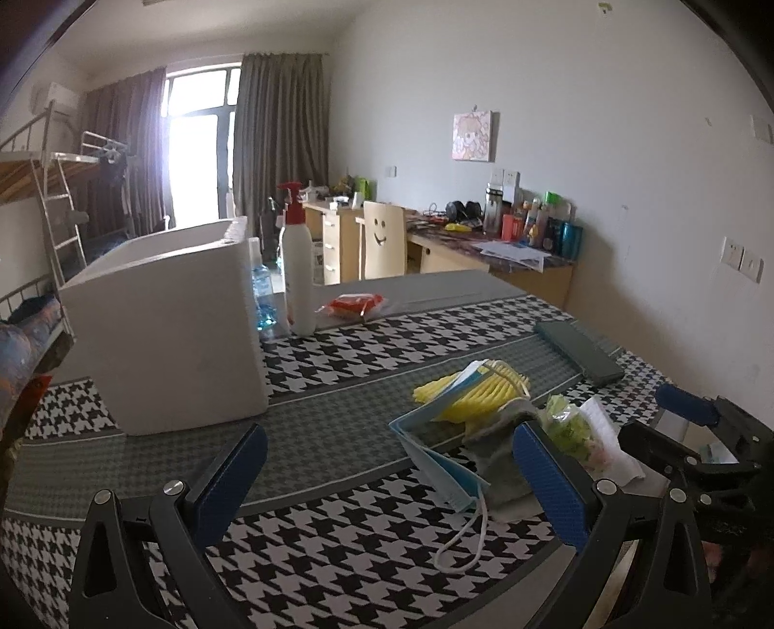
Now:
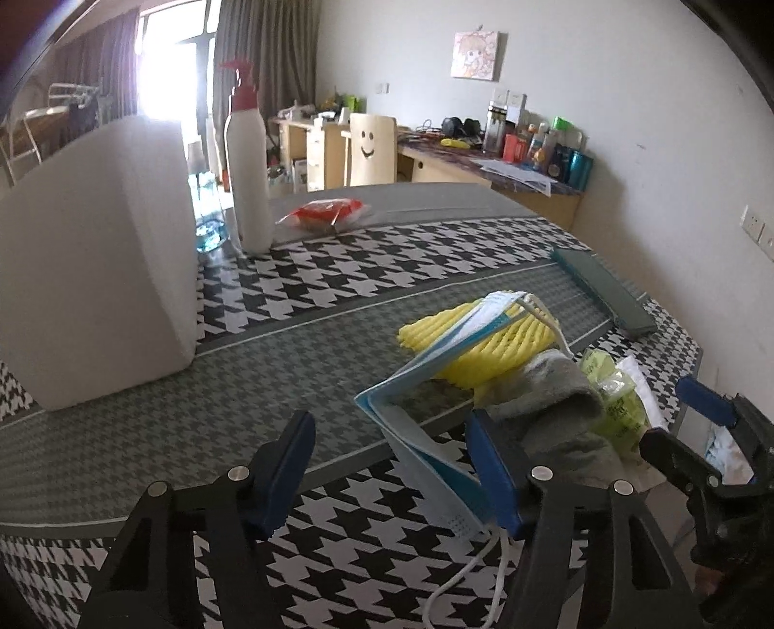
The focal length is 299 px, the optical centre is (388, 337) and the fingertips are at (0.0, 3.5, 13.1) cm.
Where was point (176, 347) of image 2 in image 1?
[260, 397]
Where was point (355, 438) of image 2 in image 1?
[386, 456]
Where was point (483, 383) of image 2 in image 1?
[471, 420]
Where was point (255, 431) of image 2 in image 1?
[320, 452]
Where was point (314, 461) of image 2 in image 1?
[359, 469]
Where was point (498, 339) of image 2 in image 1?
[480, 393]
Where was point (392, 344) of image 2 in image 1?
[409, 400]
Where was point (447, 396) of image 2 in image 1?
[447, 431]
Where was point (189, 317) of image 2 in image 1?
[264, 378]
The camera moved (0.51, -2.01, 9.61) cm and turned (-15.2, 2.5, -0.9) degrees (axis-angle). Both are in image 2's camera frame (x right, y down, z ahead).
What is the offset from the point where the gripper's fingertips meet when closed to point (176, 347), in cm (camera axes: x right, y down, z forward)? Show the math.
In image 1: (260, 397)
Lens distortion: too large to triangulate
Depth ≈ 15.4 cm
Right of the camera ≈ -13.4 cm
Down from the camera ≈ 0.6 cm
Offset = (right, down, depth) - fingertips = (-13.4, 0.6, 15.4) - (0.0, 3.5, 13.1) = (-13.4, -2.9, 2.3) cm
Would the fingertips close on that exact spot? no
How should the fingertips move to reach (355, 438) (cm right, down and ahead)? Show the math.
In image 1: (386, 456)
Lens distortion: too large to triangulate
Depth ≈ 15.1 cm
Right of the camera ≈ -1.8 cm
Down from the camera ≈ 5.4 cm
Offset = (right, down, depth) - fingertips = (-1.8, 5.4, 15.1) - (0.0, 3.5, 13.1) = (-1.8, 1.9, 2.0) cm
Would the fingertips close on that exact spot? no
